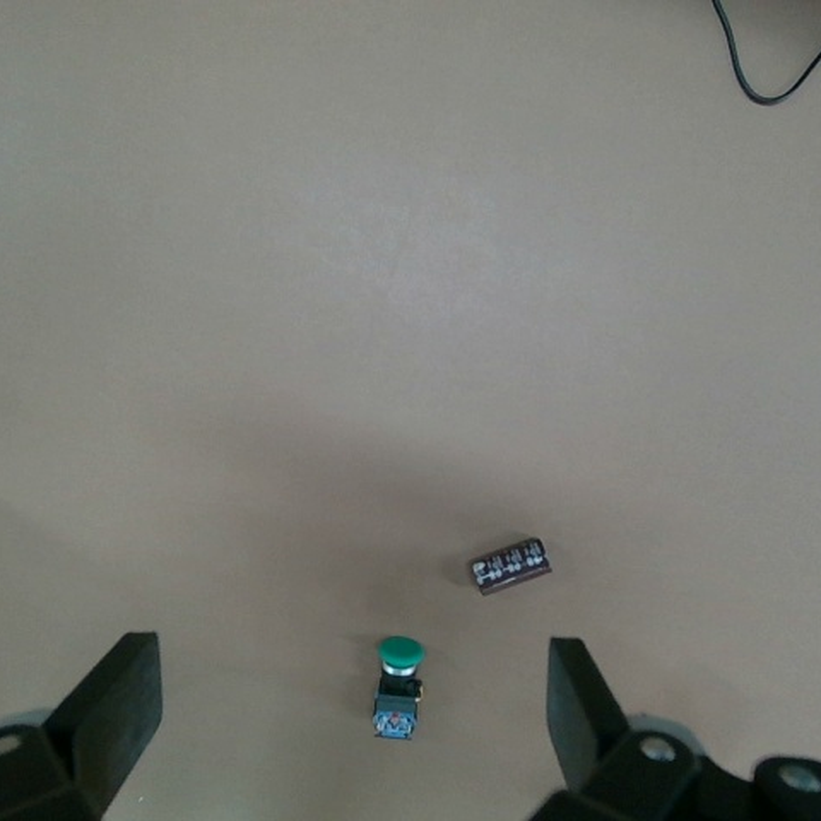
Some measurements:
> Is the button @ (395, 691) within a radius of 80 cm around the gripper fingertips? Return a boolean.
true
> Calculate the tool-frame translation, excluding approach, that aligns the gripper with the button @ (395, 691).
right: 0.7 cm, down: 22.0 cm
